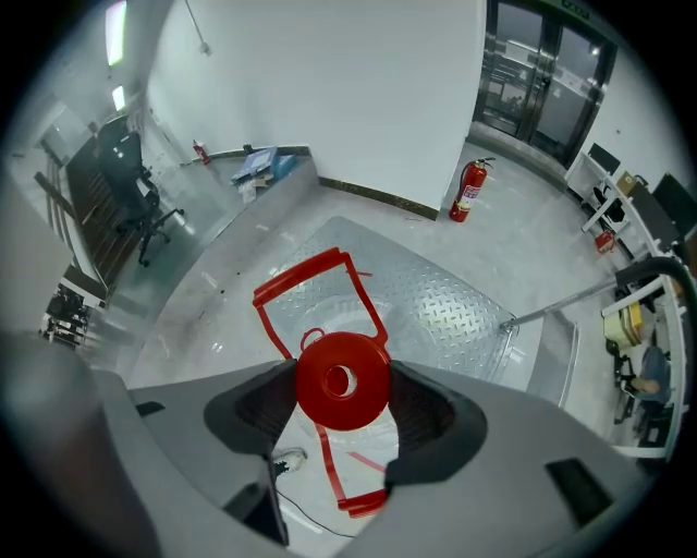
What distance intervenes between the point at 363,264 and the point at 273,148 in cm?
130.4

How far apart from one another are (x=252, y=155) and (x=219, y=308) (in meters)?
1.303

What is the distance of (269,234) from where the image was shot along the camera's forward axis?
1.155 m

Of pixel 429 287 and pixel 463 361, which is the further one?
pixel 429 287

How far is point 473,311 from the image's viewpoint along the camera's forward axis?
570 millimetres

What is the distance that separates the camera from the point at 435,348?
1.739ft

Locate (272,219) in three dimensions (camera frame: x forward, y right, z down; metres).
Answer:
(1.127, -0.551, -0.466)

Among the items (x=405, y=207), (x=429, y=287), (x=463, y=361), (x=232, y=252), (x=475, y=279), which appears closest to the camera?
(x=463, y=361)

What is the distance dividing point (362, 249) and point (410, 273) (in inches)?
9.68

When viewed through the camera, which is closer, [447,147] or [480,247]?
[447,147]

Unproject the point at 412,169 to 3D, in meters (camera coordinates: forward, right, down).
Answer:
(0.842, 0.395, -0.678)

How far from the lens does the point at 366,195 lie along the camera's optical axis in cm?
118.8

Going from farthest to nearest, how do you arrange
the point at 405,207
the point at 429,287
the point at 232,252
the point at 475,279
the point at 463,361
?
1. the point at 405,207
2. the point at 232,252
3. the point at 475,279
4. the point at 429,287
5. the point at 463,361

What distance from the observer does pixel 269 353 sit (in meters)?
0.774

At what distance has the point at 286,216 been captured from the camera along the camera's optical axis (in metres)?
1.220

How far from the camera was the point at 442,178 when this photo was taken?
0.783 metres

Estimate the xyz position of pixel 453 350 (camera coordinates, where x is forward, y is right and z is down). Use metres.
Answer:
(0.516, 0.390, 0.250)

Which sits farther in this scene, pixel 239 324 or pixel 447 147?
pixel 239 324

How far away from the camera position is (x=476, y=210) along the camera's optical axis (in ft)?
3.441

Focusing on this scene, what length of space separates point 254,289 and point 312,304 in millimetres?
528

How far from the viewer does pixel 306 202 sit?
1273 mm

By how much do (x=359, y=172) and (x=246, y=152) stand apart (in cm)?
120.1

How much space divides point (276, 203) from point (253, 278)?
0.565 m
